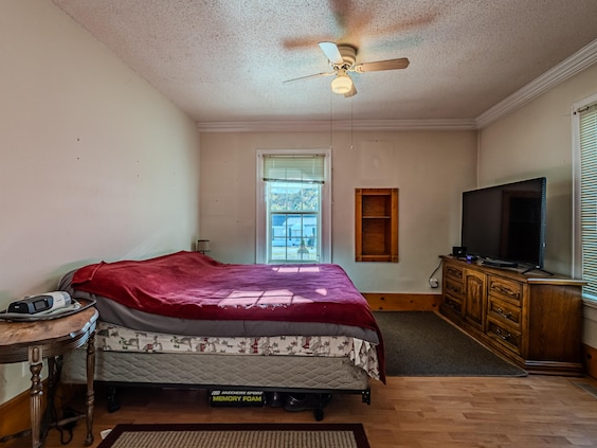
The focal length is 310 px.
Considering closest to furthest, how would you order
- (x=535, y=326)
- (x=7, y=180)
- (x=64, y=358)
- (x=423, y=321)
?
(x=7, y=180)
(x=64, y=358)
(x=535, y=326)
(x=423, y=321)

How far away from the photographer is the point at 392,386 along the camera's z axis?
2250mm

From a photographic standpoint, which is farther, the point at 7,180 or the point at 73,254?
the point at 73,254

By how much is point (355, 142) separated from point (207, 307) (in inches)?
126

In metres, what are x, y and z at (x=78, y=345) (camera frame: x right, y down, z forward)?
(-0.99, 0.55, 1.38)

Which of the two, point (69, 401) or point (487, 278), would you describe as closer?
point (69, 401)

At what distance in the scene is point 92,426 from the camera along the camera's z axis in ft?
5.71

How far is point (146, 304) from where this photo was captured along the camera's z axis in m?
1.85

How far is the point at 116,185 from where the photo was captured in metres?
2.47

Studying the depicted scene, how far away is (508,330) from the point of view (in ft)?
8.90

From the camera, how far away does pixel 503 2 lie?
1.91 metres

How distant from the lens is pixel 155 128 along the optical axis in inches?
122

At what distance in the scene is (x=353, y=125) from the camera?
13.9 ft

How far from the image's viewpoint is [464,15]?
79.7 inches

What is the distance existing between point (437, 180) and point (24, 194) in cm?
428

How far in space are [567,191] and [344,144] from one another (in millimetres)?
2457

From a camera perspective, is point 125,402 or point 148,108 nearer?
point 125,402

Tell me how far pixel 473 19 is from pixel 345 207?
2.55m

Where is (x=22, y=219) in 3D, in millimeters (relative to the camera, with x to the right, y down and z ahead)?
(-1486, -23, 1644)

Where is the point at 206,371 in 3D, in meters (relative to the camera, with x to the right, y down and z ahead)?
(-0.55, 0.89, 1.86)

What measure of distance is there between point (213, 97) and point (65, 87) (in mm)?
1660

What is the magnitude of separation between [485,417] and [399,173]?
9.95 ft

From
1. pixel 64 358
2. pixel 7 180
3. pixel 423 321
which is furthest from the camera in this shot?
pixel 423 321
